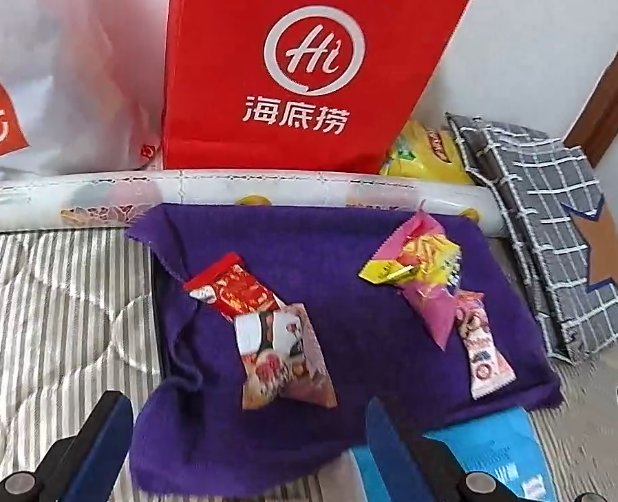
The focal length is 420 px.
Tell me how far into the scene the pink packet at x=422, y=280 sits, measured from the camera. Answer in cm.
34.2
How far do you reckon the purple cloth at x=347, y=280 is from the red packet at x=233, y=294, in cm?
11.5
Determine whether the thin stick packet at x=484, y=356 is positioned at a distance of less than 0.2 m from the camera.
No
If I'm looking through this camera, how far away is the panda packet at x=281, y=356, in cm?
23.6
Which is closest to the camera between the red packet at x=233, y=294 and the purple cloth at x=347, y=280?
red packet
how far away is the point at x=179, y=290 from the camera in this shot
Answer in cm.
29.5
